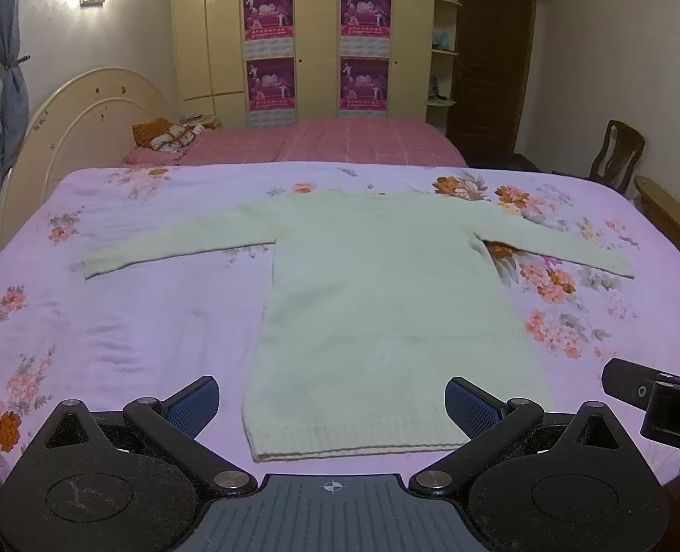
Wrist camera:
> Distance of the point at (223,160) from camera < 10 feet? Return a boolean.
True
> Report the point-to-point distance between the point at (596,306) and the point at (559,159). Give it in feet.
10.1
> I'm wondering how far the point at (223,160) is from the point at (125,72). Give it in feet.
3.2
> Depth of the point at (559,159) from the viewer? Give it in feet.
9.1
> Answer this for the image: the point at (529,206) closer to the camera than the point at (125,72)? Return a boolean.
True
